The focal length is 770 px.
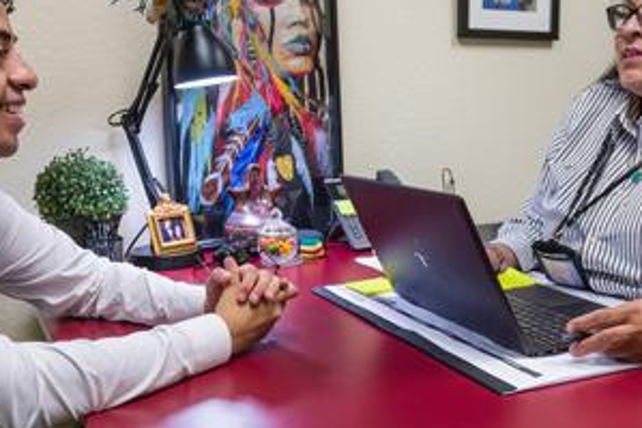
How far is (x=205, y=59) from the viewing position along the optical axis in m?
1.59

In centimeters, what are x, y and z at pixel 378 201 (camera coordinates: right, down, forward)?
(9, -2, 116)

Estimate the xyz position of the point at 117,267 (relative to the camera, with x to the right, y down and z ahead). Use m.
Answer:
(-0.34, 0.09, 1.31)

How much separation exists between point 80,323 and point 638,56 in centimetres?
111

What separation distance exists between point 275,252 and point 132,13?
658 mm

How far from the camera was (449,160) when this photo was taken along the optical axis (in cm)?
222

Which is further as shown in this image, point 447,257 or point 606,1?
point 606,1

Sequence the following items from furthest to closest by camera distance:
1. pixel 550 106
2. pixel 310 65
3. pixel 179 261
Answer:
1. pixel 550 106
2. pixel 310 65
3. pixel 179 261

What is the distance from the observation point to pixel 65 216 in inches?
62.1

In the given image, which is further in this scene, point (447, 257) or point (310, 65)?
point (310, 65)

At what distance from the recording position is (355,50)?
6.69ft

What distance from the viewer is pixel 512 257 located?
1602mm

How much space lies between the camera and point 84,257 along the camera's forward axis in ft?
4.33

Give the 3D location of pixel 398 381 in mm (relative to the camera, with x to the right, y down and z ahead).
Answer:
(97, 208, 969)

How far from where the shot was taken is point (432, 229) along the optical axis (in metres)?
1.03

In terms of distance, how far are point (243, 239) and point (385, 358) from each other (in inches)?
30.1

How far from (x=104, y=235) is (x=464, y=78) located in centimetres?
114

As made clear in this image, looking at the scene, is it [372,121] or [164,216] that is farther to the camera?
[372,121]

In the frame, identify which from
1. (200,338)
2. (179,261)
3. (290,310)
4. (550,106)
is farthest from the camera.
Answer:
(550,106)

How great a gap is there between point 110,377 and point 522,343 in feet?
1.72

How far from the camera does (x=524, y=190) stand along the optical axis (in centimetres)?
235

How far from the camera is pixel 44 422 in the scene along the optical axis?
887mm

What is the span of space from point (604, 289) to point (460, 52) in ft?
3.27
